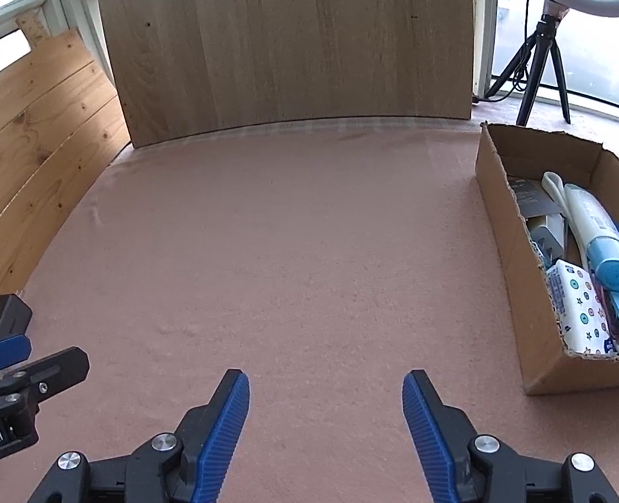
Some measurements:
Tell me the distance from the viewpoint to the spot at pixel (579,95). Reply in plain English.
The range from the camera to the spot at pixel (579,95) is 475mm.
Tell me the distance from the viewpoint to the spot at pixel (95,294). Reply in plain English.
The range from the camera to the spot at pixel (95,294) is 303mm.
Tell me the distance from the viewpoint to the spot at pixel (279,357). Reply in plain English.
The range from the camera to the spot at pixel (279,357) is 232mm.
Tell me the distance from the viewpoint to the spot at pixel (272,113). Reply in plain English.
The range from the camera to the spot at pixel (272,113) is 482mm.
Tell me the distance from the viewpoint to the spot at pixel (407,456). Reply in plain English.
The range from the camera to the spot at pixel (407,456) is 171mm.
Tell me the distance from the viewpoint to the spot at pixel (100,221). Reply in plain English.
The range from the camera to the spot at pixel (100,221) is 391mm.
